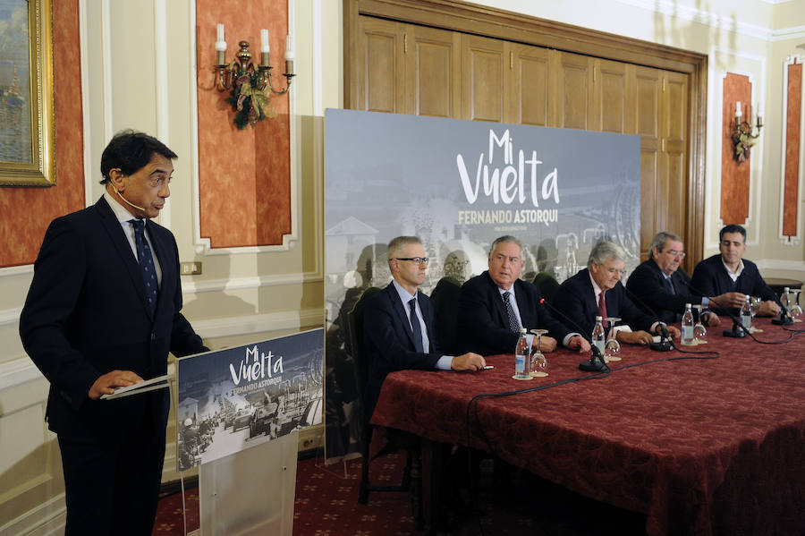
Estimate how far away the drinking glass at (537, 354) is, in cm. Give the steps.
Edge pixels: (539, 329), (538, 377)
Actual size ≈ 20.5 cm
Apparent size = √((539 - 538)² + (377 - 329)²) = 48 px
Focal length ≈ 730 px
Distance = focal length × actual size / apparent size = 730 × 20.5 / 48 = 311.8 cm
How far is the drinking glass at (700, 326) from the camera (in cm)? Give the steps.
Edge pixels: (699, 304), (700, 343)
Actual size ≈ 20.9 cm
Apparent size = √((700 - 699)² + (343 - 304)²) = 39 px
Distance = focal length × actual size / apparent size = 730 × 20.9 / 39 = 391.2 cm
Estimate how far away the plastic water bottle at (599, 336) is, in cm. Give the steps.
Edge pixels: (601, 316), (601, 355)
Actual size ≈ 17.8 cm
Apparent size = 355 - 316 = 39 px
Distance = focal length × actual size / apparent size = 730 × 17.8 / 39 = 333.2 cm
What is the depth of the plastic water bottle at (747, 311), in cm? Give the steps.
Edge pixels: (747, 295), (747, 331)
Actual size ≈ 21.0 cm
Apparent size = 331 - 295 = 36 px
Distance = focal length × actual size / apparent size = 730 × 21.0 / 36 = 425.8 cm
